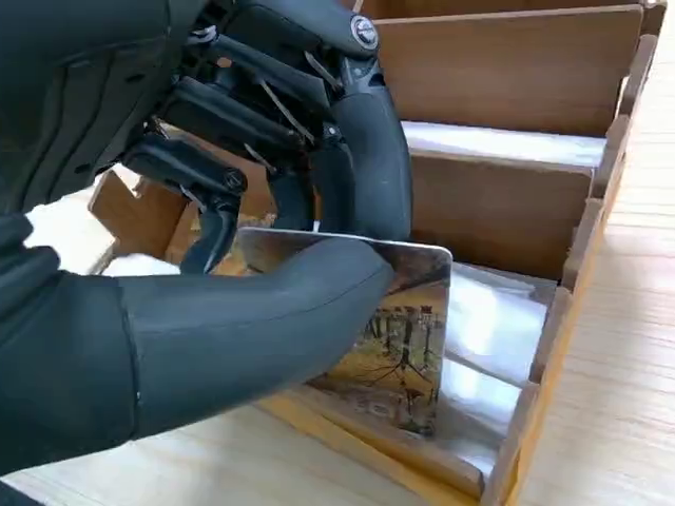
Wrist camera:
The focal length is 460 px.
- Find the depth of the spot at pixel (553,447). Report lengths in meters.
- 0.166 meters
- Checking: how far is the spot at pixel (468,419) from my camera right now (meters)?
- 0.182 meters
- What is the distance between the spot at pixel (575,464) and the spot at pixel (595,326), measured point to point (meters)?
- 0.060 meters
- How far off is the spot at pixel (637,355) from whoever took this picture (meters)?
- 0.180 meters
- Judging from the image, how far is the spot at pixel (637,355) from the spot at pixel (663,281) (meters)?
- 0.041 meters
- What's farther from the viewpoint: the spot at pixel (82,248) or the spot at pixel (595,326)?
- The spot at pixel (82,248)
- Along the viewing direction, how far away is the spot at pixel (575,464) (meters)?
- 0.161 meters
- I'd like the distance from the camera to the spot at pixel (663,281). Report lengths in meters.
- 0.198 meters
